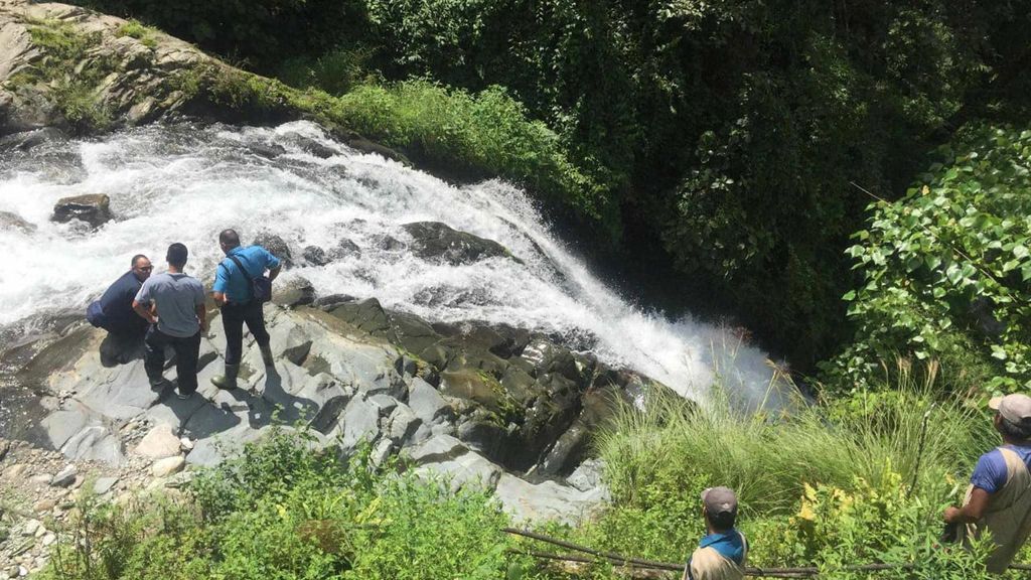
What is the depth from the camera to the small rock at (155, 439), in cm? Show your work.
Opposite edges: (134, 449), (181, 449)
Real size parallel to the image plane ~ 36.5 cm
Size in pixels = 181 - 134 = 47 px
Focal length ~ 740 px
Distance from the camera = focal length * real size / size in pixels = 740 * 36.5 / 47 = 574.7 cm
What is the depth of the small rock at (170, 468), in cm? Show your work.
Opposite edges: (150, 471), (185, 462)
Real size parallel to the image plane ~ 26.5 cm
Size in pixels = sqrt((185 - 150)**2 + (471 - 462)**2) = 36 px
Distance from the camera = focal length * real size / size in pixels = 740 * 26.5 / 36 = 544.7 cm
